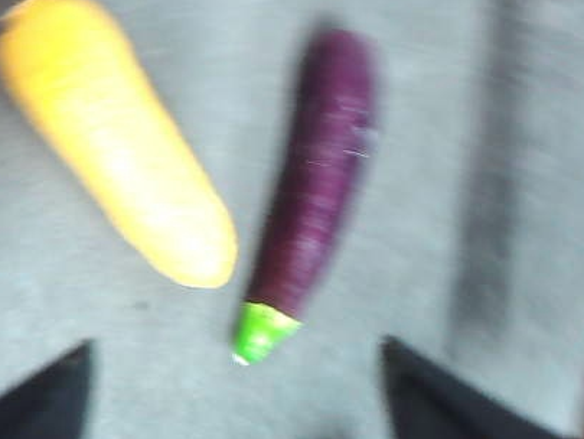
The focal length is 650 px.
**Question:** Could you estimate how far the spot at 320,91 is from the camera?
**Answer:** It's roughly 0.317 m from the lens.

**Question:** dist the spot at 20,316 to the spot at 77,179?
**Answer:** Roughly 0.061 m in a straight line.

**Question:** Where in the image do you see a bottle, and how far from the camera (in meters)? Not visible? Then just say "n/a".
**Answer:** n/a

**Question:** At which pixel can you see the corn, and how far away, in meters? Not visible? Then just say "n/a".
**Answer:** 114,140, 0.248 m

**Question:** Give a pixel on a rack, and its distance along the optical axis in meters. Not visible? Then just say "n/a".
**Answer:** n/a

